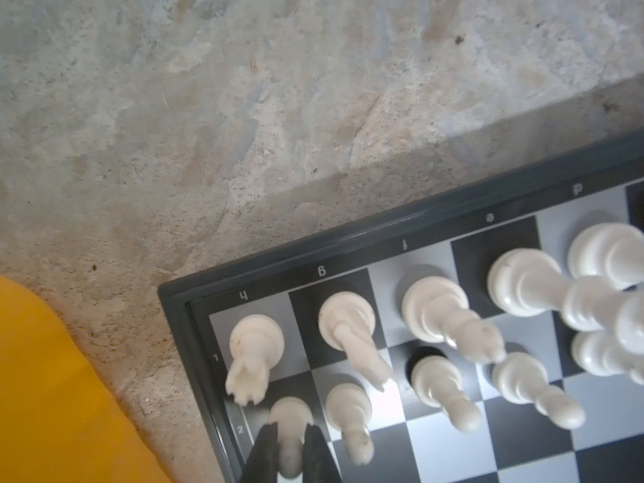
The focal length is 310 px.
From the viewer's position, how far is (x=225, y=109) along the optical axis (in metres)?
0.113

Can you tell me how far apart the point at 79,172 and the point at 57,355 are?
6.4 cm

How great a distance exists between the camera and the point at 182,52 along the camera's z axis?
0.361ft

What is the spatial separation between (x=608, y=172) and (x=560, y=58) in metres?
0.043

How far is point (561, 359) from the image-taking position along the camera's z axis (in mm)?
113

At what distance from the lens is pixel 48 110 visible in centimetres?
10.7

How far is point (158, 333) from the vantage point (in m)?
0.119

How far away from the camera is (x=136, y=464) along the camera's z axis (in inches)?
4.17

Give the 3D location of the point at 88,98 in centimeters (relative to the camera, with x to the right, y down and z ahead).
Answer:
(-8.7, -4.9, 10.8)

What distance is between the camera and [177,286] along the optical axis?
9.7 cm

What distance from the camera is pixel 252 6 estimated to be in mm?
111

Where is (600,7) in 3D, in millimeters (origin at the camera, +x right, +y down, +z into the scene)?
(93, -74, 123)

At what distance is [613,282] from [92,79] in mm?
183

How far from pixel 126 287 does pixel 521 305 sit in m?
0.140

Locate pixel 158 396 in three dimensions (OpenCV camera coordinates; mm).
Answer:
(-71, 63, 122)

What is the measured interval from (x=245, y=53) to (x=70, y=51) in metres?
0.063

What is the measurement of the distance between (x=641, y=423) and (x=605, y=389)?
18 millimetres

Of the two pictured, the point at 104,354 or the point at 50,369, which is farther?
the point at 104,354

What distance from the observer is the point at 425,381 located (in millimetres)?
104
